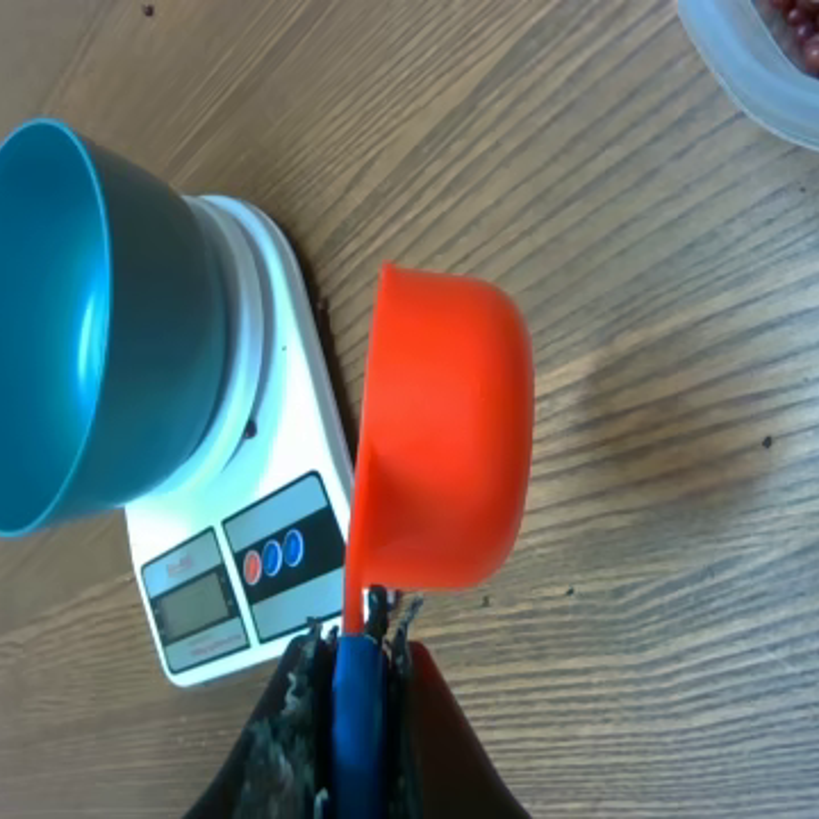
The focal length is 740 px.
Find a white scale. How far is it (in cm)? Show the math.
Location: (237, 526)
Endpoints: (224, 673), (261, 213)
Size in the image = sqrt((261 - 224)^2 + (673 - 213)^2) = 461 px
Real size ≈ 20.7 cm
Depth = focal length * real size / size in the image = 740 * 20.7 / 461 = 33.2 cm
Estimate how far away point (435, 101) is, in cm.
29.3
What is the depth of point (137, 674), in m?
0.412
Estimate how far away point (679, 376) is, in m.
0.220
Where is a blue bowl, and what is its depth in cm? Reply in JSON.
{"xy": [85, 296], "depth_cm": 37.4}
